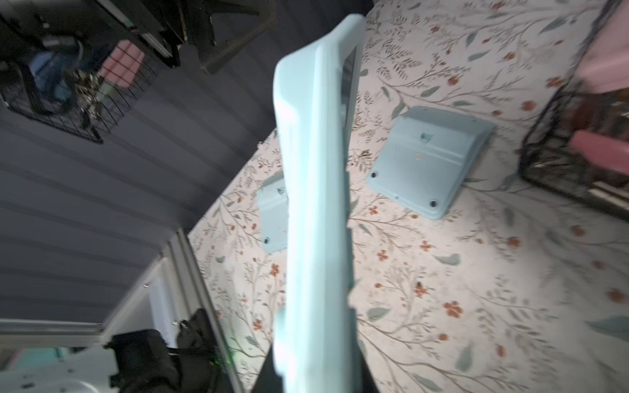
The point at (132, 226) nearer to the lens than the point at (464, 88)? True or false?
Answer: false
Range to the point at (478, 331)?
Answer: Maybe 25.4 centimetres.
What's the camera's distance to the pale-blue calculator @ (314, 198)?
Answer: I'd estimate 6.0 centimetres.
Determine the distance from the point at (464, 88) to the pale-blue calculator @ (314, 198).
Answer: I get 40.5 centimetres.
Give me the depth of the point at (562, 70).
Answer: Maybe 30.1 centimetres.
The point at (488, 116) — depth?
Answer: 32.9 centimetres or so.
